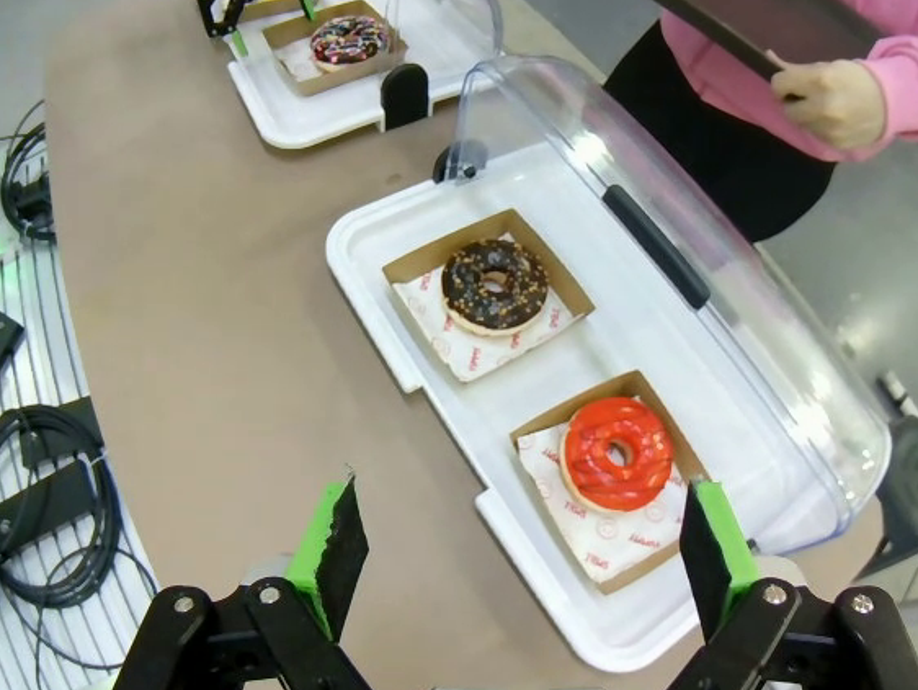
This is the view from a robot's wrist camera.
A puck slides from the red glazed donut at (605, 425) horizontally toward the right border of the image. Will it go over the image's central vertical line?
No.
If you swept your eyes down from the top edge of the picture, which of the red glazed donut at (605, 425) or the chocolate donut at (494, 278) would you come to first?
The chocolate donut.
